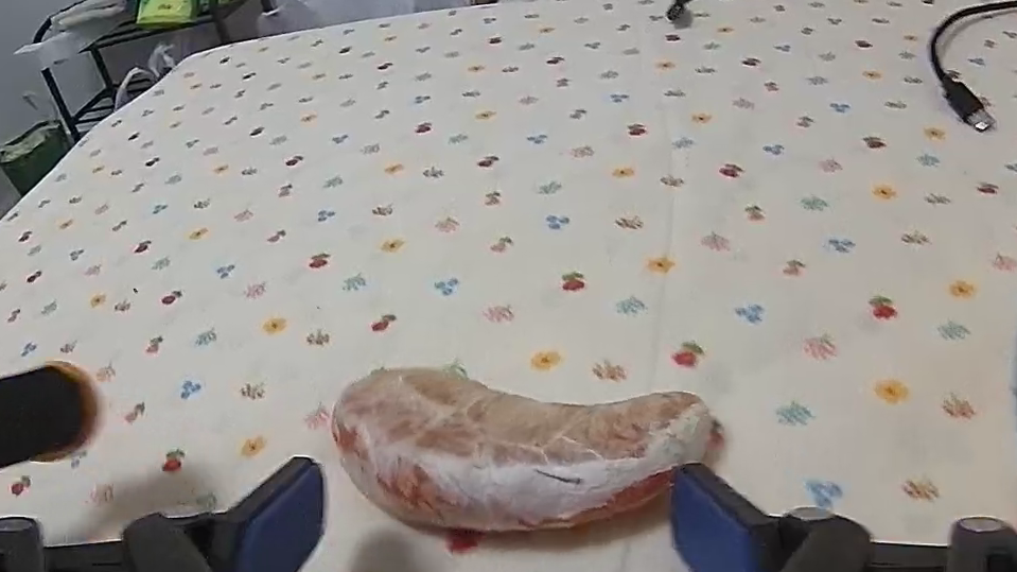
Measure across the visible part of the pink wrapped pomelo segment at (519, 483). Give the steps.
Actual span ≈ 2.9 cm
Edges: (515, 533), (528, 397)
Span in pixels = √((528 - 515)² + (533 - 397)²) = 137 px
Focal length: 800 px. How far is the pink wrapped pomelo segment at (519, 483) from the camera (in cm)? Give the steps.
Distance from the camera = focal length × actual span / span in pixels = 800 × 2.9 / 137 = 16.9 cm
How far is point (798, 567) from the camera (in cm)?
8.0
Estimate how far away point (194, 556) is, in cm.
8.1
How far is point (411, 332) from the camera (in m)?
0.22
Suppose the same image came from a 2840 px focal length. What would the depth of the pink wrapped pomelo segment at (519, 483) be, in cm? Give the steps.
Distance from the camera = focal length × actual span / span in pixels = 2840 × 2.9 / 137 = 60.1 cm
